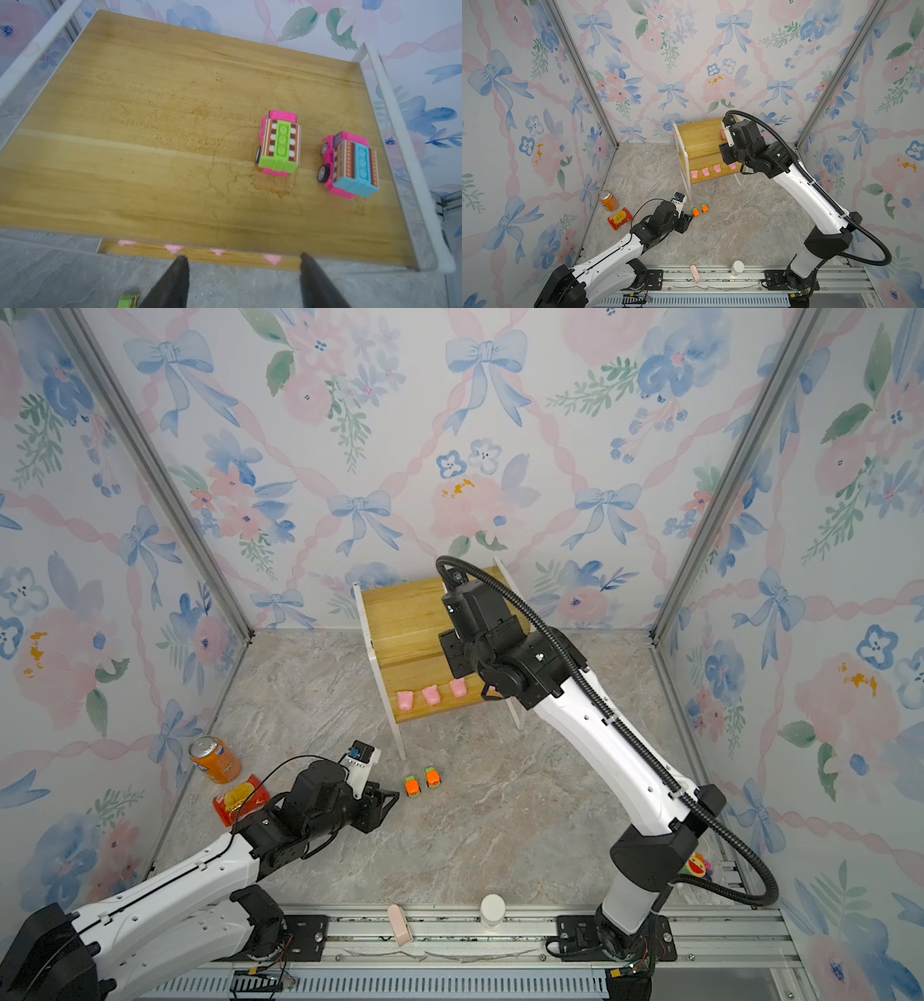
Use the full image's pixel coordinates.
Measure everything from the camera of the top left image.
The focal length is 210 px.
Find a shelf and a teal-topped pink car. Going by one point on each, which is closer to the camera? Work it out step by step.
Shelf: pixel (154, 123), depth ≈ 16.6 cm
Teal-topped pink car: pixel (351, 164), depth ≈ 13.8 cm
Comparison: 13.8 < 16.6
Answer: teal-topped pink car
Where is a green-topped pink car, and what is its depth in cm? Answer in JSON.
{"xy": [281, 142], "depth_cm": 13.7}
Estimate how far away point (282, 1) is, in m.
0.393
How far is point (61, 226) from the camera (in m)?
0.124
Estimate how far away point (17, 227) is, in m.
0.121
